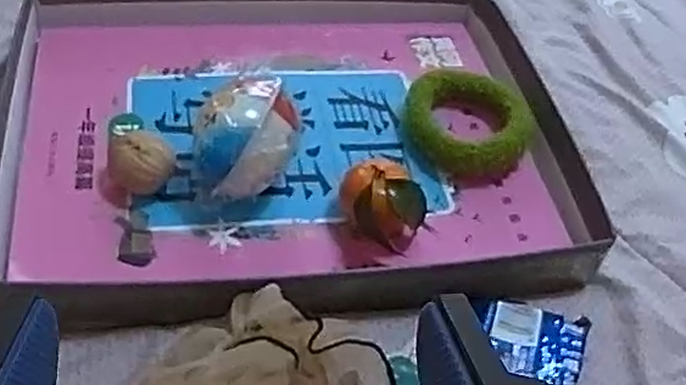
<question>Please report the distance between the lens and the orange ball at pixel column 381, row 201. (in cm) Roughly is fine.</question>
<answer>34</answer>
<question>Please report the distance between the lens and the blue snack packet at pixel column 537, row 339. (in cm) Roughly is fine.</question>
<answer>29</answer>
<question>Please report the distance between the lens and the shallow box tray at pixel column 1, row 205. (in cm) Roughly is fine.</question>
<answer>35</answer>
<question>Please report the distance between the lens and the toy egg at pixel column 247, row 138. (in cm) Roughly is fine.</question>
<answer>34</answer>
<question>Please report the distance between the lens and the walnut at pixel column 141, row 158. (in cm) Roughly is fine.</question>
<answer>36</answer>
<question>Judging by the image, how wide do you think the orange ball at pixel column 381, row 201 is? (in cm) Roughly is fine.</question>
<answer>4</answer>
